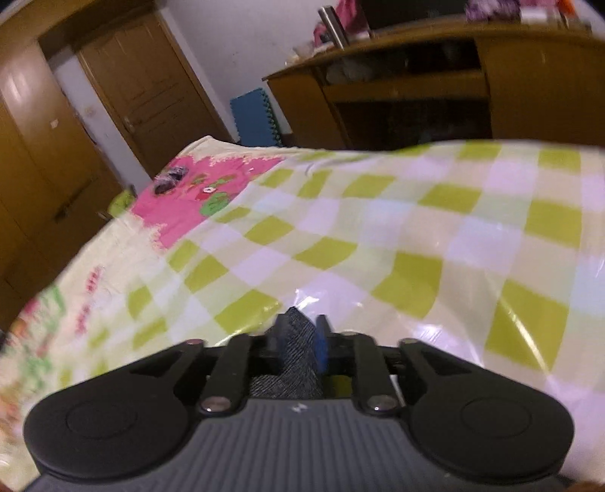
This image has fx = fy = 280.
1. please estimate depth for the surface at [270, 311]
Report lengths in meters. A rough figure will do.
0.26 meters, roughly.
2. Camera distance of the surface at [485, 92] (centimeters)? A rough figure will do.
It's 50 centimeters away.
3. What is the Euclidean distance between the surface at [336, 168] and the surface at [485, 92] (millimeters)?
Estimated: 494 millimeters.
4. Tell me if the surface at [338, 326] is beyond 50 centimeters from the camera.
no
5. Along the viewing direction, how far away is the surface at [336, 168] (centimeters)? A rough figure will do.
It's about 41 centimeters away.
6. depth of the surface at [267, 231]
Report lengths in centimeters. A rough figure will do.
Roughly 39 centimeters.
